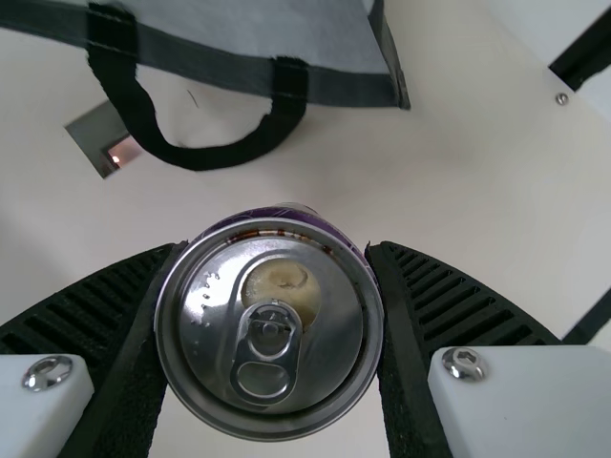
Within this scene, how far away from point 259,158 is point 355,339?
0.290 meters

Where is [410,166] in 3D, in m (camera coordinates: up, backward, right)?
(0.061, -0.367, 0.102)

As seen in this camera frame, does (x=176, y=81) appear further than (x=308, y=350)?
Yes

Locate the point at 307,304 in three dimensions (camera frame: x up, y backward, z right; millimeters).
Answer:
(-19, -93, 0)

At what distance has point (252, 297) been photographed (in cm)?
9.2

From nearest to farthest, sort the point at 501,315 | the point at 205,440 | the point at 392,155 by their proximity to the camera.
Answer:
the point at 501,315
the point at 205,440
the point at 392,155

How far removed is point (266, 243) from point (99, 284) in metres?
0.042

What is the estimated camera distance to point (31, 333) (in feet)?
0.244

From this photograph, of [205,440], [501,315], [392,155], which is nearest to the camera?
[501,315]

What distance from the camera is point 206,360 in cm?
9.2

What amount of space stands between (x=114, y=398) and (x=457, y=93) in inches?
16.23

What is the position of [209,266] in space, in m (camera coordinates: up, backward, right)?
(-0.009, -0.092, -0.024)

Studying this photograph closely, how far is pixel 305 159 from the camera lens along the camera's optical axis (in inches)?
14.29

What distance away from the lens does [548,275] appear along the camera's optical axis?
0.350 meters

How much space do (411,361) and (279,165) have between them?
0.304 metres

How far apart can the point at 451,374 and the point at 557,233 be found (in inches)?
14.50

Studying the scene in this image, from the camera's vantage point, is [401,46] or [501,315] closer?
[501,315]

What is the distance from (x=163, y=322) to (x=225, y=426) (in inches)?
1.18

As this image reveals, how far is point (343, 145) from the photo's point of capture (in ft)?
1.209

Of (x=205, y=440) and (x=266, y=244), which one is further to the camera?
(x=205, y=440)

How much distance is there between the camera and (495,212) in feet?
1.184

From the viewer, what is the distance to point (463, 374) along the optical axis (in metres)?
0.063

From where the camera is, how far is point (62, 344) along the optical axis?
0.246 ft
